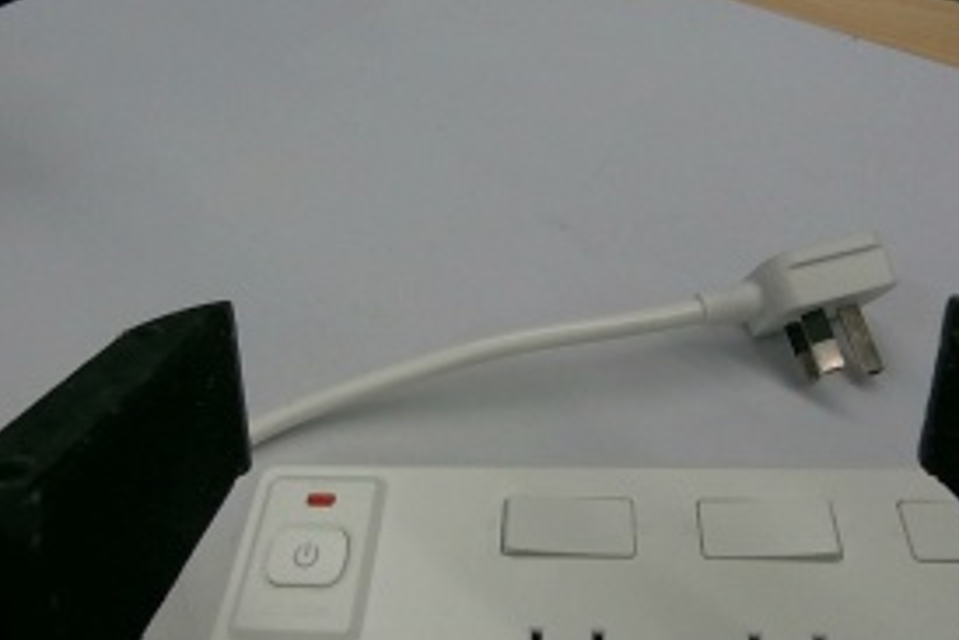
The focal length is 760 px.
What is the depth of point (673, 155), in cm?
29.4
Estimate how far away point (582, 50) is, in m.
0.35
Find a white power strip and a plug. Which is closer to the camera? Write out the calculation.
White power strip: pixel (439, 585), depth ≈ 16.3 cm
Plug: pixel (820, 281), depth ≈ 20.3 cm
Compare the depths: 16.3 < 20.3
Closer to the camera: white power strip
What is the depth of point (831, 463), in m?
0.20
